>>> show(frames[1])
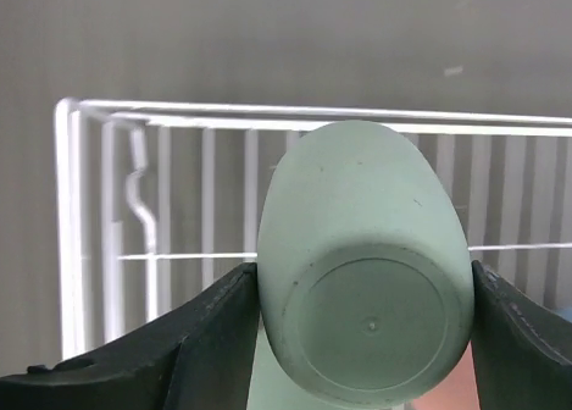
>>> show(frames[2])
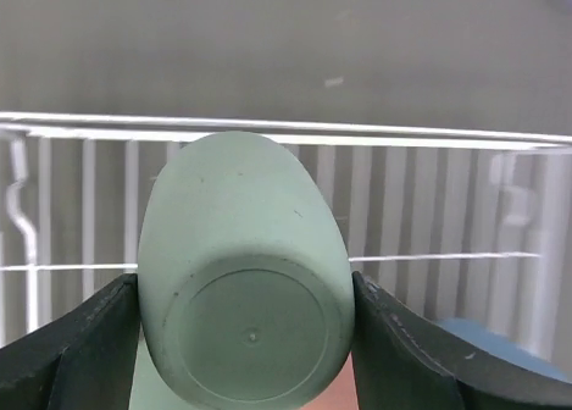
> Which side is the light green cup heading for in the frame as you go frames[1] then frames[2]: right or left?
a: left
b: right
a
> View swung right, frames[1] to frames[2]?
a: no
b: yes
b
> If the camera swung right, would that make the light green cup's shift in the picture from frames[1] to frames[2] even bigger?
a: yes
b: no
a
